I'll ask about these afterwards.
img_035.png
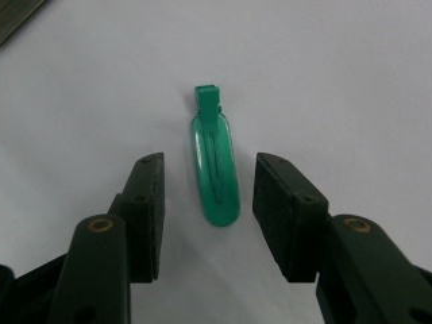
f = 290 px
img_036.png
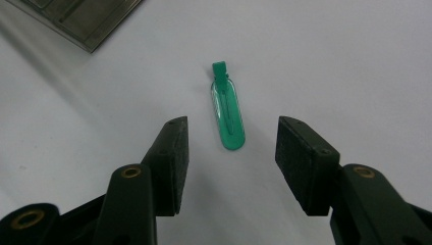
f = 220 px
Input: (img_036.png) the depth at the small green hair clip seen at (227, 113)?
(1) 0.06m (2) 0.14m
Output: 2
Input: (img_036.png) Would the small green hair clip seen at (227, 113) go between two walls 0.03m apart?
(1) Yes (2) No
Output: 1
